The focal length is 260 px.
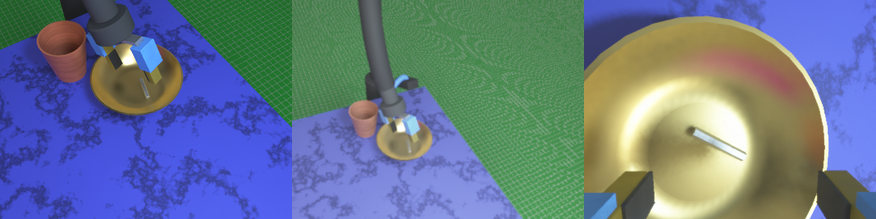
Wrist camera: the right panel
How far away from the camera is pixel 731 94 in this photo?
0.18 meters

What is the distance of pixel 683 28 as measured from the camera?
5.39 inches

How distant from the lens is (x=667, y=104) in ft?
0.54

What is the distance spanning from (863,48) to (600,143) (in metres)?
0.22

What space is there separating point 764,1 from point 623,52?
4.39 inches

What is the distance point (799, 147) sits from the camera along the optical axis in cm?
18.4

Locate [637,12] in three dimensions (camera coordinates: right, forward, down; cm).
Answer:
(-5.6, 16.0, -5.8)

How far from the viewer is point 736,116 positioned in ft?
0.61

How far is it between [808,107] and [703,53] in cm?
7.8

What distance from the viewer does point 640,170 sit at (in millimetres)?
162

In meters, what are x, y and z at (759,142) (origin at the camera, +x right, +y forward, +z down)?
(0.022, 0.192, 0.025)

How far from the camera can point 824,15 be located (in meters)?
0.21

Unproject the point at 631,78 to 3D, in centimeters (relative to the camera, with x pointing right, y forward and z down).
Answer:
(-5.4, 14.2, -1.7)

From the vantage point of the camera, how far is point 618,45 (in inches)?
4.82

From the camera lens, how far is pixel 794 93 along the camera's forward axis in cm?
17.4

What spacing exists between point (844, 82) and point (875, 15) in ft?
0.22
